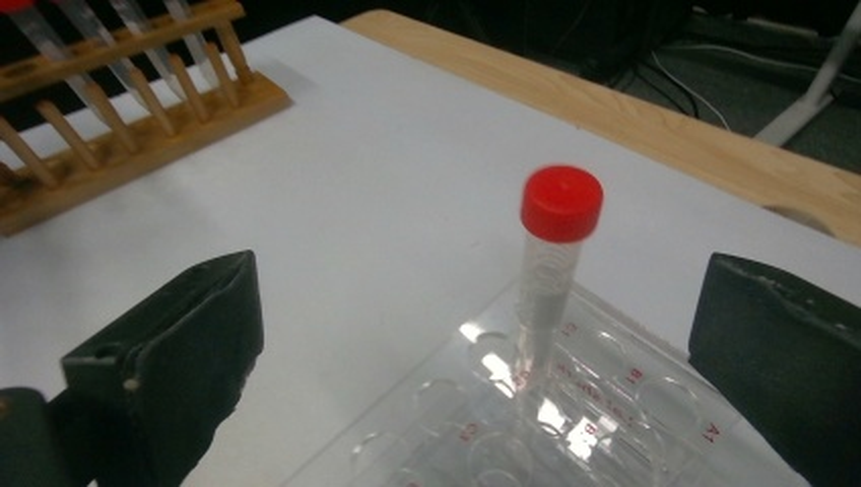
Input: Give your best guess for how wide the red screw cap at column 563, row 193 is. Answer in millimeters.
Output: 19 mm
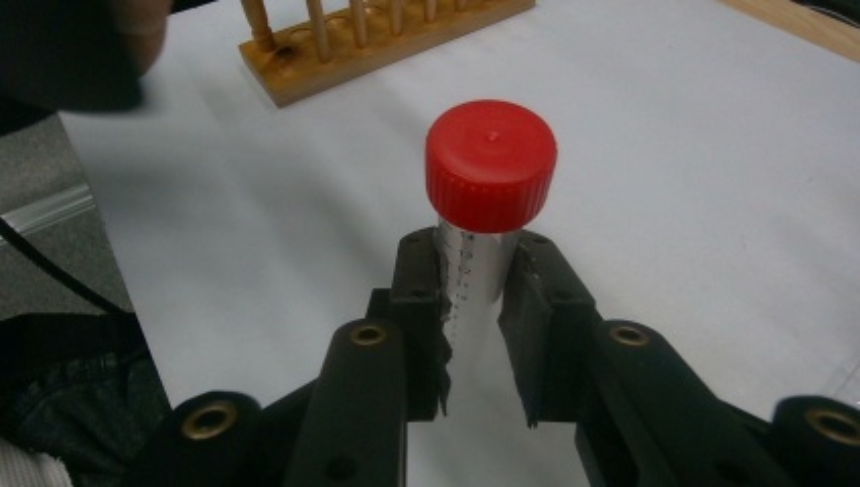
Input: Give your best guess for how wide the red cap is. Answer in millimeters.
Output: 16 mm
